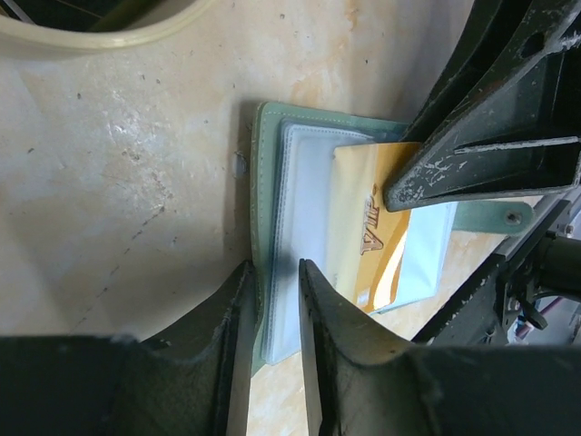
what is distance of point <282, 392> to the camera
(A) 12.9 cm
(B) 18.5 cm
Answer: (B) 18.5 cm
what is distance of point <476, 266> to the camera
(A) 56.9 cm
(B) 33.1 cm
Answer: (B) 33.1 cm
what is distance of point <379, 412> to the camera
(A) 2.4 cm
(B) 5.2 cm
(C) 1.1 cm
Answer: (B) 5.2 cm
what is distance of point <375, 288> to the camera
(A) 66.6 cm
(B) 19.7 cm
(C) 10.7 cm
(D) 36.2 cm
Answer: (B) 19.7 cm
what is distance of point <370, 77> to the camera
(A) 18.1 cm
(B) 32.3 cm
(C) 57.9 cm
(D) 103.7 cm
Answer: (A) 18.1 cm
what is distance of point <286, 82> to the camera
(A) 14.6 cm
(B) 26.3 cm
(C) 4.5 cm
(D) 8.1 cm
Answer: (A) 14.6 cm
